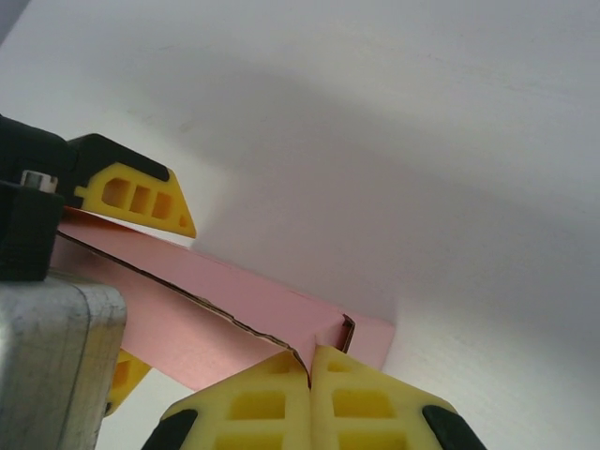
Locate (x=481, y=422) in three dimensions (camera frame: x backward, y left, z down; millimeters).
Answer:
(-168, -83, 92)

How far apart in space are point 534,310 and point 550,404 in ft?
0.13

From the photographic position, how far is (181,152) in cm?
28.9

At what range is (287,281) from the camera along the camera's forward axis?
0.736ft

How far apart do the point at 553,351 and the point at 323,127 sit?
0.18 metres

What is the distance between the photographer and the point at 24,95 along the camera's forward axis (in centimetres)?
41.0

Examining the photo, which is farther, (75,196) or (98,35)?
(98,35)

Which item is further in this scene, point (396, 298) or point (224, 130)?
point (224, 130)

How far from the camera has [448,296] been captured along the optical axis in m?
0.19

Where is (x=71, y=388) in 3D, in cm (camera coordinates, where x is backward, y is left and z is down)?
(-7.1, 4.5, 3.2)

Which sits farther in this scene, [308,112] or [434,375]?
[308,112]

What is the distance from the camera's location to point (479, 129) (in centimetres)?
20.5

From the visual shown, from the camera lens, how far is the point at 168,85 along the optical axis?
0.32 m

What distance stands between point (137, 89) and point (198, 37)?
0.07m

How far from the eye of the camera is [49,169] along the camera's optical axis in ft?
0.37

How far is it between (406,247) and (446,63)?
0.388 ft

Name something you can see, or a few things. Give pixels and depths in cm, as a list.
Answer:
- bench (422, 234): 20.1 cm

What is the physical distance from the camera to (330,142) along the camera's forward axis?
0.786 ft
